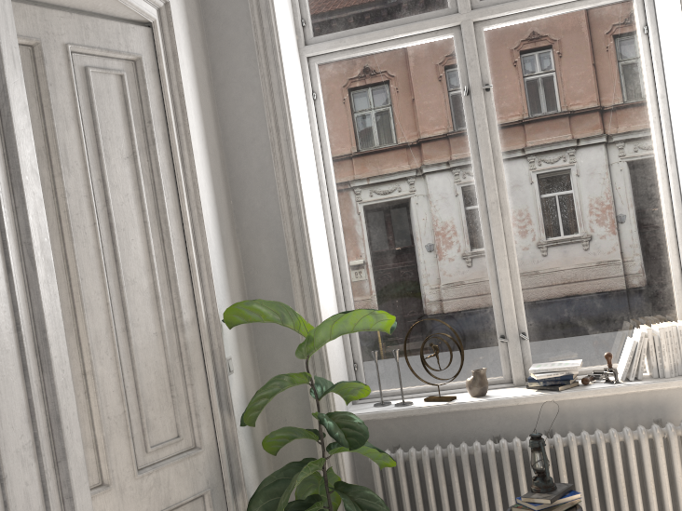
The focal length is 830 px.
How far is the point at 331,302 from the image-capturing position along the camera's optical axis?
432 cm

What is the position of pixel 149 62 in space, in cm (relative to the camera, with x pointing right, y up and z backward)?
(-78, 78, -334)

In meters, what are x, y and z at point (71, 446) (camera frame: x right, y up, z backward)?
(-0.75, -0.53, -2.25)

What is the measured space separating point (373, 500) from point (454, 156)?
1.87m

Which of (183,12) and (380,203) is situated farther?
(380,203)

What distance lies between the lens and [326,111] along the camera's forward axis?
4.51m

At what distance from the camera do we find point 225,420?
11.3 ft

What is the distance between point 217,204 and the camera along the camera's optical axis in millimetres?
3857

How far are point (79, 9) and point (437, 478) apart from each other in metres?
2.79

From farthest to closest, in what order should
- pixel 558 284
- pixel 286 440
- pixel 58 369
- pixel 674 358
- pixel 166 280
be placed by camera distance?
pixel 558 284 → pixel 674 358 → pixel 286 440 → pixel 166 280 → pixel 58 369

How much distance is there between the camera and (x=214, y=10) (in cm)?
407

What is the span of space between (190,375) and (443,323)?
4.74 feet

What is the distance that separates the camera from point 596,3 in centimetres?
426

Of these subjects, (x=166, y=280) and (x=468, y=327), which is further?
(x=468, y=327)

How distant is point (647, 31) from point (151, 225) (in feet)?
8.67

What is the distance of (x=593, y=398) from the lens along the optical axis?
410 cm

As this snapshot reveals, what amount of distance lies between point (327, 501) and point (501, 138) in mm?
2042

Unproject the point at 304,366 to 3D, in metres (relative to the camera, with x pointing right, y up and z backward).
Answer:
(-0.18, -0.55, -4.05)

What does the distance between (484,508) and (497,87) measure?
213 cm

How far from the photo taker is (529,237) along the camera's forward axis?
4356 mm

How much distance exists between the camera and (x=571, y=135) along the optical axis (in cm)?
431

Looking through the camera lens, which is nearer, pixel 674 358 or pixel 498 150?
pixel 674 358

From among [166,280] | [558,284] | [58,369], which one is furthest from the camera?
[558,284]
